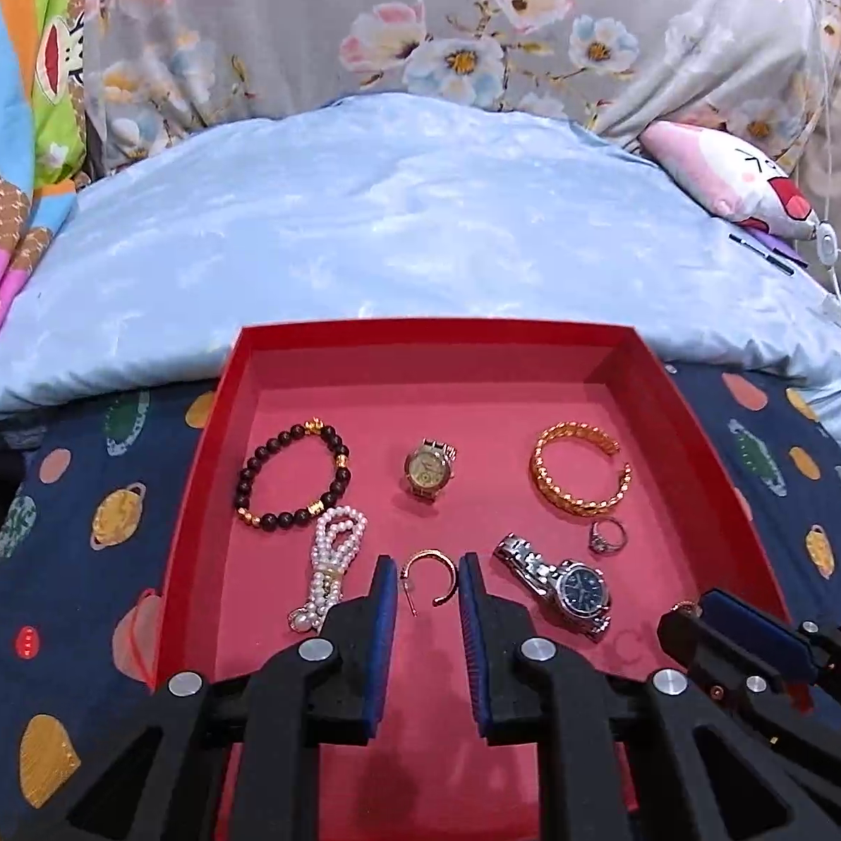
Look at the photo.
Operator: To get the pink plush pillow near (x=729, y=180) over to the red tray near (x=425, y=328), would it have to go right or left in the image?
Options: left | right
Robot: left
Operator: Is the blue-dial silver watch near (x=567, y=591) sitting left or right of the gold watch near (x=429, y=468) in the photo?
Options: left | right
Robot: right
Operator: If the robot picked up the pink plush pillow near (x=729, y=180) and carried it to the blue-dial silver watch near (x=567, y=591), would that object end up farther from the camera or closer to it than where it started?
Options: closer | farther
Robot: closer
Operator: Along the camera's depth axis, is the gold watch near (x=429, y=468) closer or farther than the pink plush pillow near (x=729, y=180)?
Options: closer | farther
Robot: closer
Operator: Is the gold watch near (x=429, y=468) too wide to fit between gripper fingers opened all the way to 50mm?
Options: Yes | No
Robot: No
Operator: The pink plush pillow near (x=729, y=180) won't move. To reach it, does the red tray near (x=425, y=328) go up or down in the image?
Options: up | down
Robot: up
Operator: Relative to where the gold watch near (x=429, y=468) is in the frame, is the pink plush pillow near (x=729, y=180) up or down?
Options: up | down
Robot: up
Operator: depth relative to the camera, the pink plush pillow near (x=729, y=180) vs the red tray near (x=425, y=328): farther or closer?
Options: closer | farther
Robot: farther
